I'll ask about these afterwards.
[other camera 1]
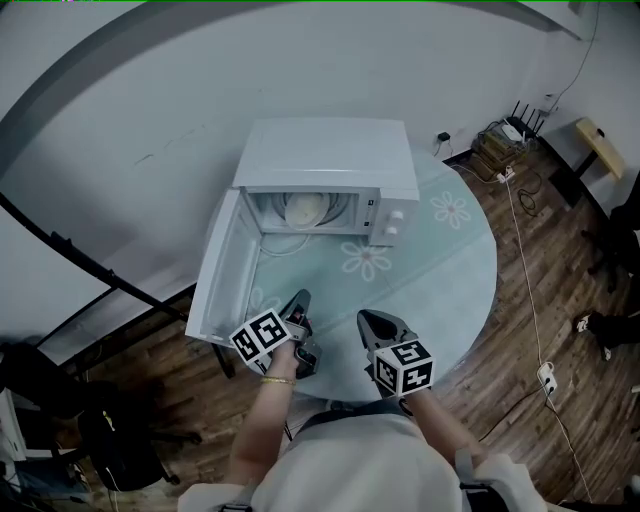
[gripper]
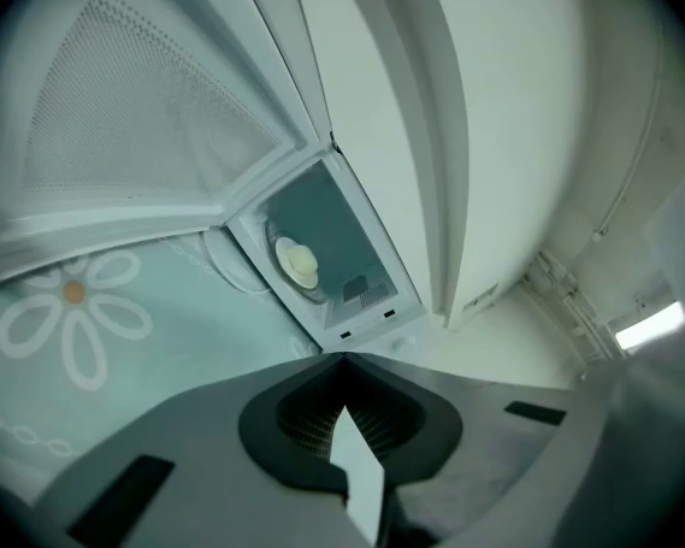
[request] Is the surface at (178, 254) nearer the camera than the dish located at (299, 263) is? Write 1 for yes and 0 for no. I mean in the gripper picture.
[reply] 1
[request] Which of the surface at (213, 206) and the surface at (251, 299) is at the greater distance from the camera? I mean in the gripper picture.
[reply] The surface at (251, 299).
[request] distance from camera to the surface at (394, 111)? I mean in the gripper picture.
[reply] 49.6 centimeters.
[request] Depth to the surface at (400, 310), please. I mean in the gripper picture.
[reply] 36.6 centimeters.
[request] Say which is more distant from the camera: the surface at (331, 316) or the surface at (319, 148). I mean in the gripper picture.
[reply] The surface at (331, 316).
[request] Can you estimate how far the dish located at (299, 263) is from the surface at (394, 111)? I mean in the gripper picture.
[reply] 63.1 centimeters.
